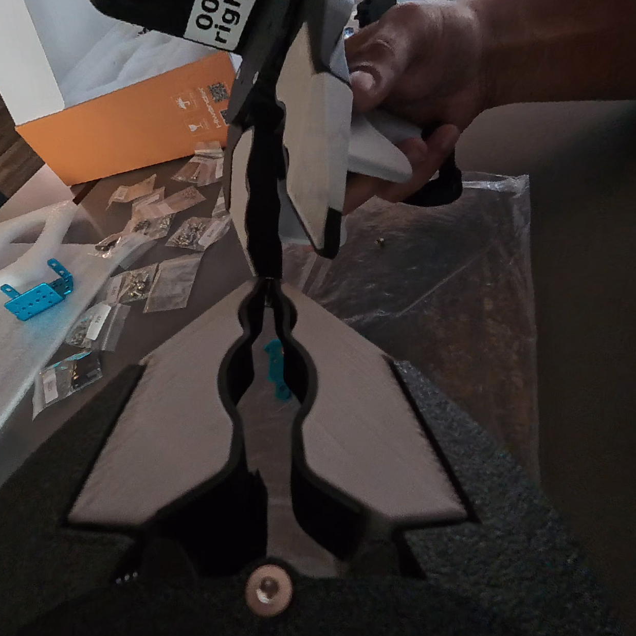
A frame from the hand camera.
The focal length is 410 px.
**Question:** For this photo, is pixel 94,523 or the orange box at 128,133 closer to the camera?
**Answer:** pixel 94,523

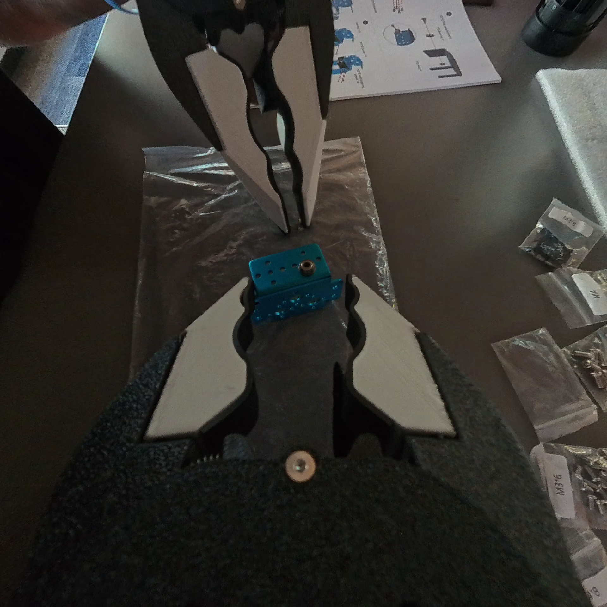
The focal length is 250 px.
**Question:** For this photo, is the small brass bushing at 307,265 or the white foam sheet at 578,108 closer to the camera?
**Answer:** the small brass bushing

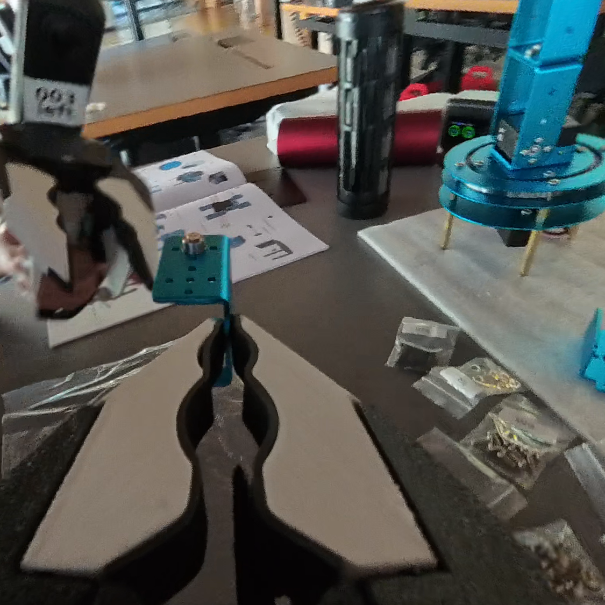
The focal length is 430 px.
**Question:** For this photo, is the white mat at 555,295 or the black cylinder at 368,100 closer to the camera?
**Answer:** the white mat

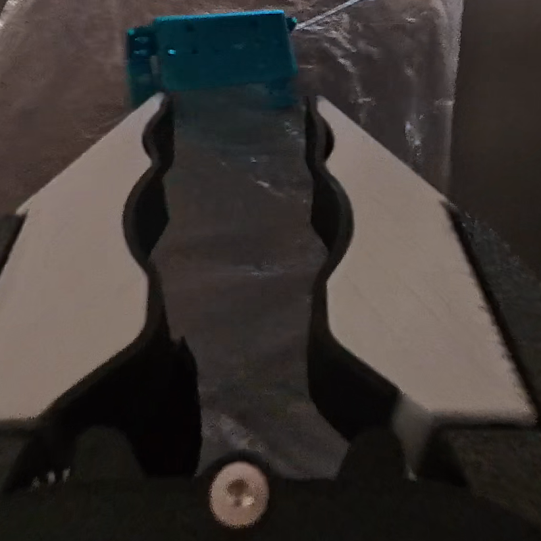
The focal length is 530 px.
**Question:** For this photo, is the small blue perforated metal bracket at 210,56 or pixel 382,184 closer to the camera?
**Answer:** pixel 382,184

